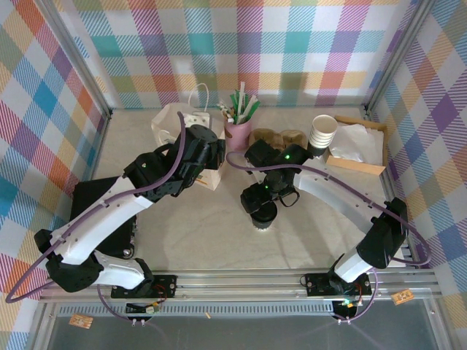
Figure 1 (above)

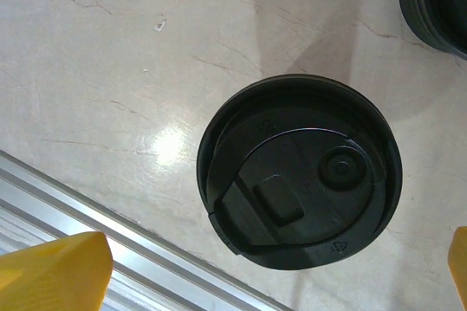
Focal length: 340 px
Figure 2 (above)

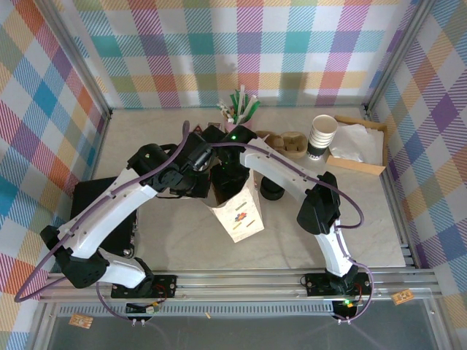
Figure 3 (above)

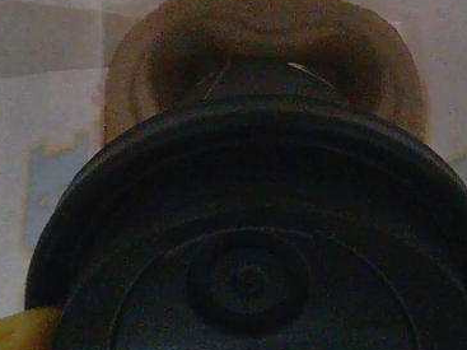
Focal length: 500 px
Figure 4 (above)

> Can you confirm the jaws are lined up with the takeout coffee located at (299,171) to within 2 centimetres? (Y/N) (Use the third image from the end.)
Y
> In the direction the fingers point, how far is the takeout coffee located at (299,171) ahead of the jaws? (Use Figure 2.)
4 centimetres more.
